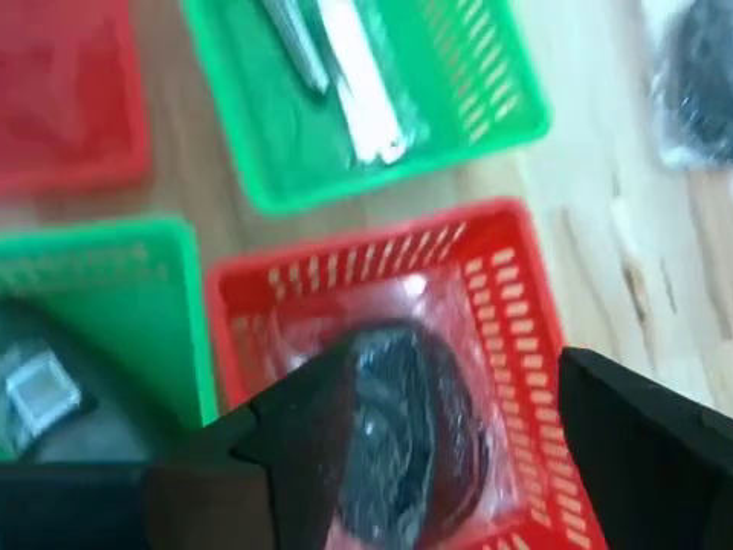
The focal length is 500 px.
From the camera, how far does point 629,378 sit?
8.2 cm

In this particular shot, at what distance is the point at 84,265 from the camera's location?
0.178 metres

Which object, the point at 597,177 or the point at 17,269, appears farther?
the point at 597,177

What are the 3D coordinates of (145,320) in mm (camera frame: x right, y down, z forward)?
(-89, 18, 208)

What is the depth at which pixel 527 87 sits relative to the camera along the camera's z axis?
0.589ft

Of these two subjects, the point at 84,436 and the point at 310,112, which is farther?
the point at 310,112

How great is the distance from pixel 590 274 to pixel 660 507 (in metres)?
0.186

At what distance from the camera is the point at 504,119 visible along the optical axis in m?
0.199

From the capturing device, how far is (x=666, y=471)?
2.49 inches

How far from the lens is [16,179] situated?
0.681 ft

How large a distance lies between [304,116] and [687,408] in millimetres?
194

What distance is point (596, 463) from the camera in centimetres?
8.3

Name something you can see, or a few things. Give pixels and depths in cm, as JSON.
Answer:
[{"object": "wrapped dark disc", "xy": [408, 420], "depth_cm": 18.5}]

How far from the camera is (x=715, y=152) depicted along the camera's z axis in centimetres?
24.6

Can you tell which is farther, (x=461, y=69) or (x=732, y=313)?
(x=732, y=313)

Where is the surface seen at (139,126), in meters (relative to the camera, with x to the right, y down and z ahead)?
(-0.095, -0.063, 0.216)

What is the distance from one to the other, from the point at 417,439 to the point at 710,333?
0.171 metres

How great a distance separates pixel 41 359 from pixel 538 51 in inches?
9.95
